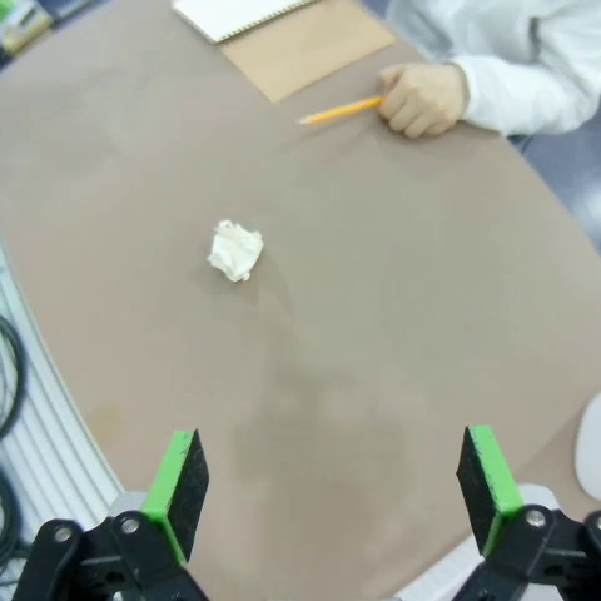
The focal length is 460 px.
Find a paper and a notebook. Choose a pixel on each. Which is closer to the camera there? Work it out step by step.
Paper: at (236, 251), depth: about 44.5 cm
Notebook: at (219, 19), depth: about 53.6 cm
Comparison: 44.5 < 53.6
Answer: paper
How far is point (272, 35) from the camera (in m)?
0.54
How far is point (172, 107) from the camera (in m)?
0.50
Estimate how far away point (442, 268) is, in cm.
47.8
